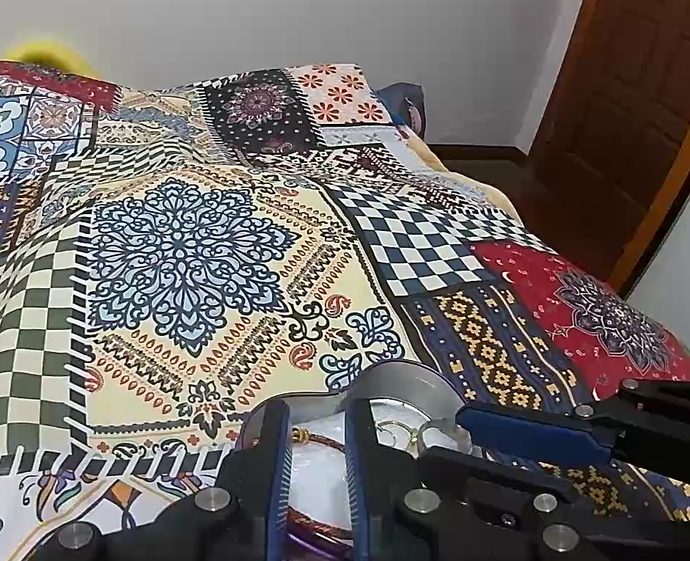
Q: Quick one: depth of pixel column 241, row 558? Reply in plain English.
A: Relative to the camera, pixel column 241, row 558 sits at a depth of 65mm.
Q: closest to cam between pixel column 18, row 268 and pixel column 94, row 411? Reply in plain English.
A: Between pixel column 18, row 268 and pixel column 94, row 411, the one more in the foreground is pixel column 94, row 411.
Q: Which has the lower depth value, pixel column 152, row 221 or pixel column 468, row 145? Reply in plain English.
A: Looking at pixel column 152, row 221 and pixel column 468, row 145, the camera sits closer to pixel column 152, row 221.
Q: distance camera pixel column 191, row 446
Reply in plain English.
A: The z-distance from the camera to pixel column 191, row 446 is 175mm.
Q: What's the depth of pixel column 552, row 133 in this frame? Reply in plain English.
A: Along the camera's viewing axis, pixel column 552, row 133 is 1881mm out.
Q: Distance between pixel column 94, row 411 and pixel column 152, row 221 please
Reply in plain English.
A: The Euclidean distance from pixel column 94, row 411 to pixel column 152, row 221 measures 131mm.
